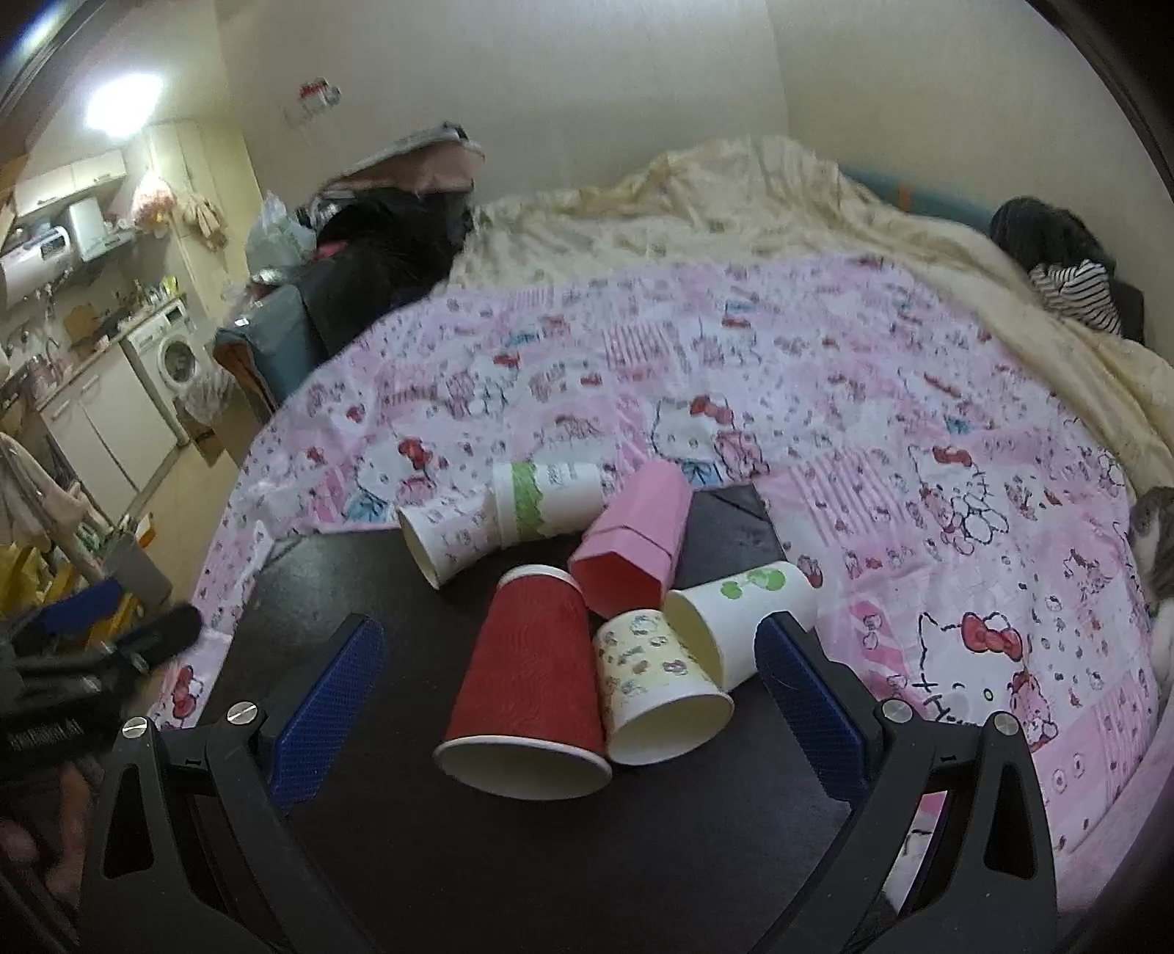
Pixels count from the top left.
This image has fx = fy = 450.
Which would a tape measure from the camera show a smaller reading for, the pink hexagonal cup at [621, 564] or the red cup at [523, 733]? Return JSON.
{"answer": "the red cup"}
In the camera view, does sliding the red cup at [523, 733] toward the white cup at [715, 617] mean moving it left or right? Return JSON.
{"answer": "right"}
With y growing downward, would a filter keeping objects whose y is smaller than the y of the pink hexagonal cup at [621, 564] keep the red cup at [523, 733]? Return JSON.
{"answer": "no"}
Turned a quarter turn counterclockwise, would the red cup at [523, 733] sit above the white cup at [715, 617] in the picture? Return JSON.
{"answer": "no"}
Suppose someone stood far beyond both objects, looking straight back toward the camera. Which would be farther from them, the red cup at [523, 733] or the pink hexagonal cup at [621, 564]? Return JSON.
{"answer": "the red cup"}
